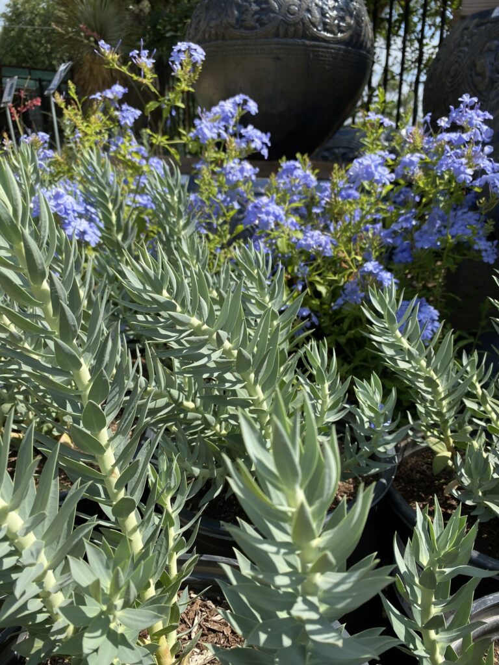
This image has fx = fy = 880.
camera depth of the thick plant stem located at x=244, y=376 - 87.5cm
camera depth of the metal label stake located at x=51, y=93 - 193.2cm
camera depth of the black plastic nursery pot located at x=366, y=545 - 119.2cm
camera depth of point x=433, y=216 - 163.5cm
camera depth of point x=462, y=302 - 180.4cm
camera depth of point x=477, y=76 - 188.8cm
